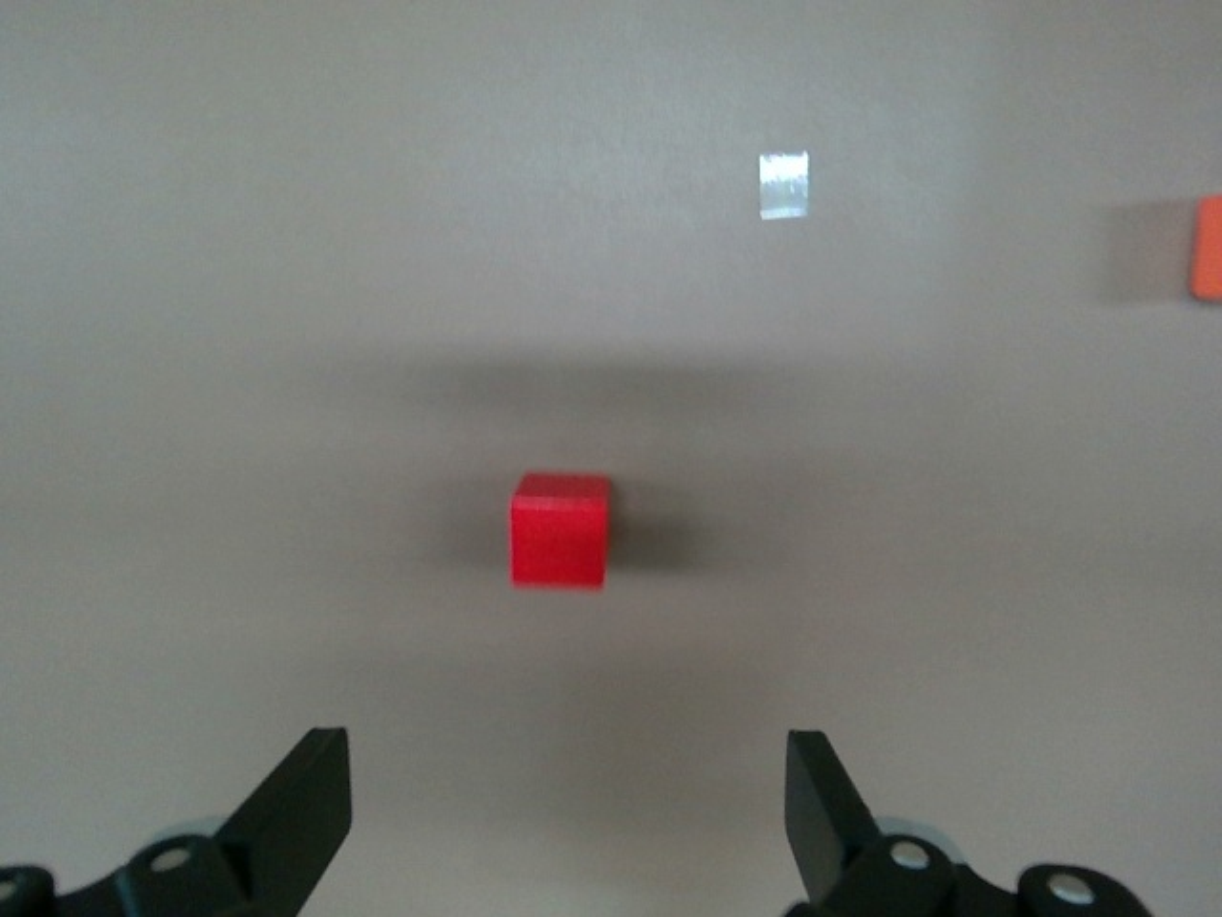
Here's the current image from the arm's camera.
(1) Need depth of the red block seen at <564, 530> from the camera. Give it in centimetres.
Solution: It's 36 cm away.
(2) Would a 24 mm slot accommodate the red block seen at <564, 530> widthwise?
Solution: No
